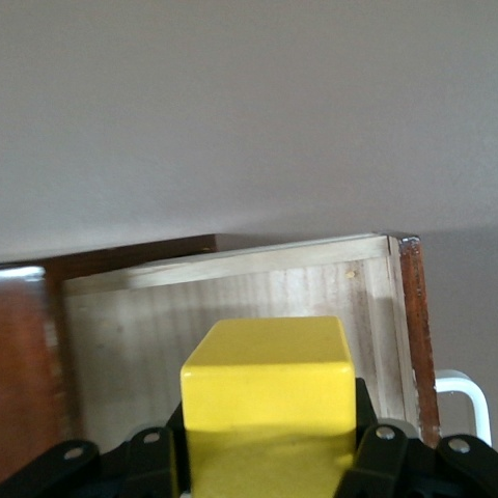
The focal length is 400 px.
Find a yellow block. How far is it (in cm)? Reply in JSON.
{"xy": [269, 415], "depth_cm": 11.2}
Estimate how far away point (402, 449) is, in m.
0.107
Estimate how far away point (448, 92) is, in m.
0.327
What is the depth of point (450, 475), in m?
0.101
